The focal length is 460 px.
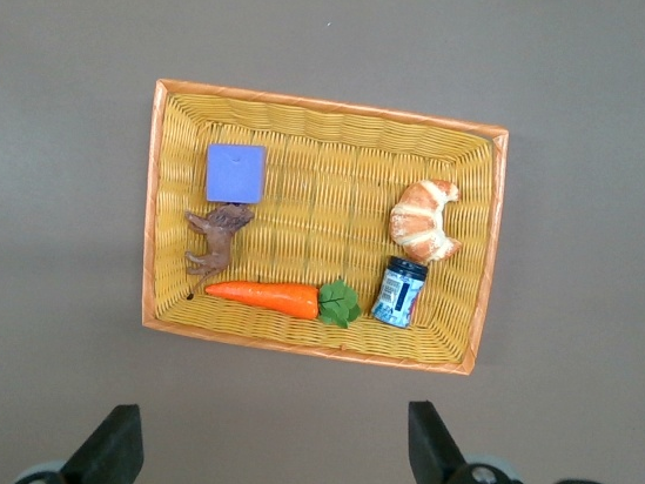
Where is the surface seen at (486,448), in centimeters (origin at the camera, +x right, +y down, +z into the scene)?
(21.7, 27.3, 60.4)

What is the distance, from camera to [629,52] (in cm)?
55.3

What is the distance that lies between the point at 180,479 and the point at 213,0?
2.026ft

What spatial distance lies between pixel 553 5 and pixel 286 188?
38.6 cm

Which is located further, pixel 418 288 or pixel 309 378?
pixel 309 378

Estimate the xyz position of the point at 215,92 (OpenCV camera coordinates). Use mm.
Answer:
(-115, -161, 484)

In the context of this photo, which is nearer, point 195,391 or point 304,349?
point 304,349

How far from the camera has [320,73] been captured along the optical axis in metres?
0.550

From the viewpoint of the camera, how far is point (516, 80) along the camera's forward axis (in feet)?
1.821

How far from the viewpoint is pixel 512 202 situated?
57.0 cm

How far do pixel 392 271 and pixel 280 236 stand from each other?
14.4 cm

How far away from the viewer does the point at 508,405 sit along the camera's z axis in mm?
598

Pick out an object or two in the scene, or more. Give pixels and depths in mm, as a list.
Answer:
- yellow basket (158, 220): 506 mm

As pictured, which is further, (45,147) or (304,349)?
(45,147)

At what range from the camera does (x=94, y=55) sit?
0.544 m

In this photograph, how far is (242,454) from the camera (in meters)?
0.599

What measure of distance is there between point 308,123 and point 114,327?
358 mm

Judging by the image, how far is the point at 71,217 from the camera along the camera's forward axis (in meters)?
0.564
